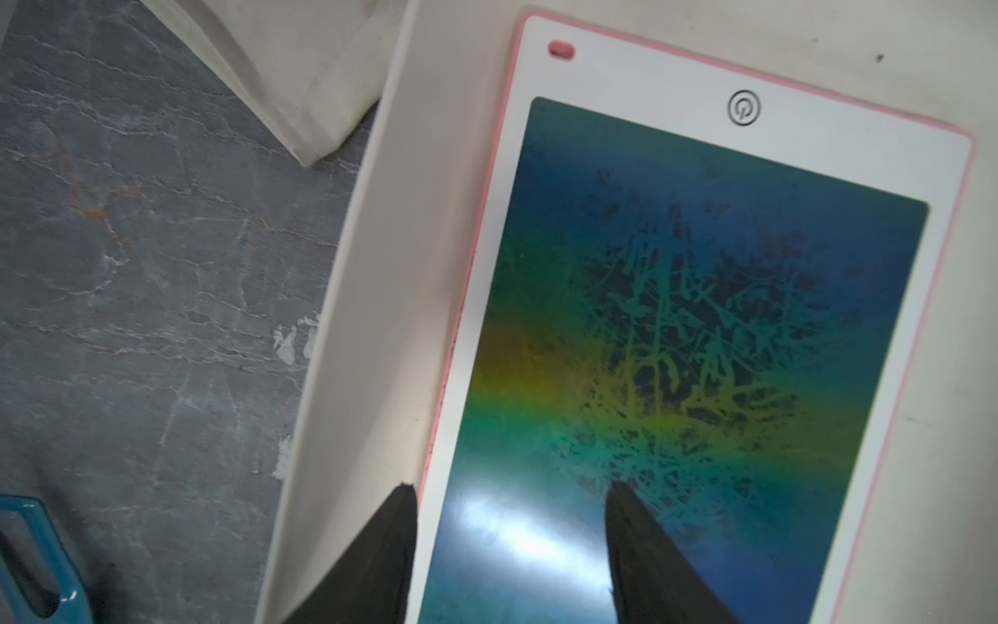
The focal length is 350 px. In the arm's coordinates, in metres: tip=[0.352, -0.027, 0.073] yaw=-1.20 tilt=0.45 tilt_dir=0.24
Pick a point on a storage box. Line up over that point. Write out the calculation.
Storage box: pixel (902, 55)
Where the gripper would land: (496, 432)
Gap right in the picture ≈ 0.160 m
Gap up in the picture ≈ 0.142 m
Picture right, in the arm's axes = (cos(yaw), sin(yaw)) = (cos(-1.20), sin(-1.20)) = (0.362, -0.932)
Picture up, in the arm's axes = (-sin(yaw), cos(yaw)) = (0.932, 0.362)
Move = gap right * picture right + gap up * picture up = 0.160 * (0.362, -0.932) + 0.142 * (0.932, 0.362) = (0.190, -0.098) m
Target = tip + move = (0.352, -0.027) + (0.190, -0.098) = (0.542, -0.125) m
Distance to move = sqrt(0.190^2 + (-0.098)^2) = 0.214 m
Lined up to begin with (within 0.02 m)? 0.214 >= 0.02, so no
